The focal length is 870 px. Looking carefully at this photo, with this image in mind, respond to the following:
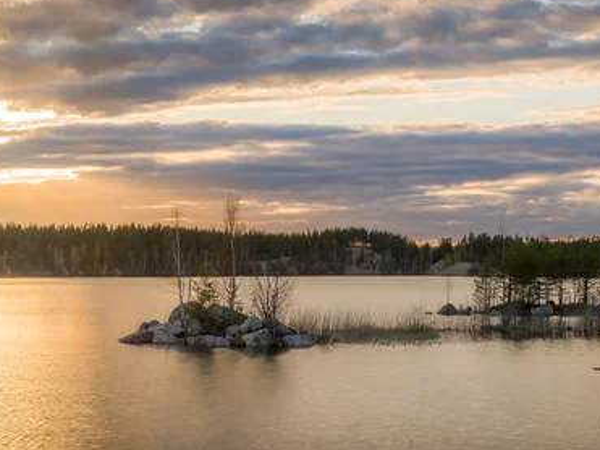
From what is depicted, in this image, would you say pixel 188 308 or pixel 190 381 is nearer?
pixel 190 381

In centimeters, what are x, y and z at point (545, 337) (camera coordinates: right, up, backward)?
(1918, -878, -6756)

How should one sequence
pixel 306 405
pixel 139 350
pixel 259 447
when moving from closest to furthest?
pixel 259 447 < pixel 306 405 < pixel 139 350

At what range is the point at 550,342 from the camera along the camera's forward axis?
2506 inches

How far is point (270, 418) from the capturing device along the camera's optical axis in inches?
1325

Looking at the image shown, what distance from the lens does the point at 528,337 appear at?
2655 inches

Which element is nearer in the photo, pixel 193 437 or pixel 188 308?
pixel 193 437

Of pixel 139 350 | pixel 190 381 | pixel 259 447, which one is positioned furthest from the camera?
pixel 139 350

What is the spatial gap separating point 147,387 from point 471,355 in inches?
871

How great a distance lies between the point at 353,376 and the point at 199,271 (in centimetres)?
2457

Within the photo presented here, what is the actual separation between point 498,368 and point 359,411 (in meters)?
16.2

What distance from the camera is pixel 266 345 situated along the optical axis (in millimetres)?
60566

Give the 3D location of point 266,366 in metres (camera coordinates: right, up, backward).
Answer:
(-1.91, -8.02, -49.96)

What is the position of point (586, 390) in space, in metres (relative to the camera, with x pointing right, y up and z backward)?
(13.01, -7.54, -39.32)

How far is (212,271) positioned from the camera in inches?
2863

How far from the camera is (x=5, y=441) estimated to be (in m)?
29.7

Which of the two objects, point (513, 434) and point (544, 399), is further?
point (544, 399)

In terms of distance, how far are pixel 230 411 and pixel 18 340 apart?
36596mm

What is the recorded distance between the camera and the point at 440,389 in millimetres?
40407

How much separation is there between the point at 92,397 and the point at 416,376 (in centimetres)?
1603

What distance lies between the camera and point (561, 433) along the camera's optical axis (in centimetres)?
3011

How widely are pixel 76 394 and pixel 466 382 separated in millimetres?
18329

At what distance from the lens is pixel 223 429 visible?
31.4 meters
